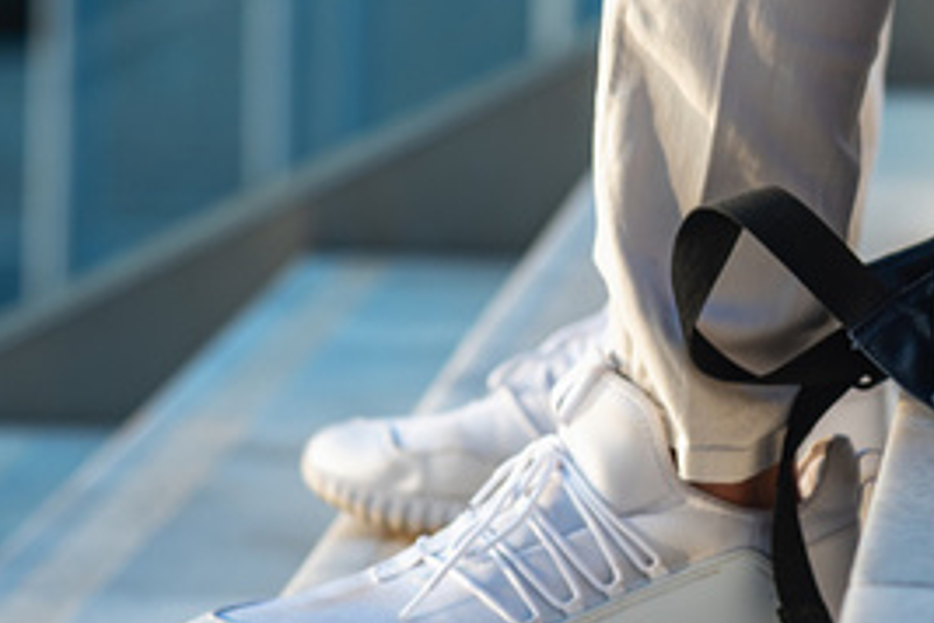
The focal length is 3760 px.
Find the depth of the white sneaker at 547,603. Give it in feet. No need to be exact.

5

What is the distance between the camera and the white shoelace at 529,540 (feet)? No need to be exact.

5

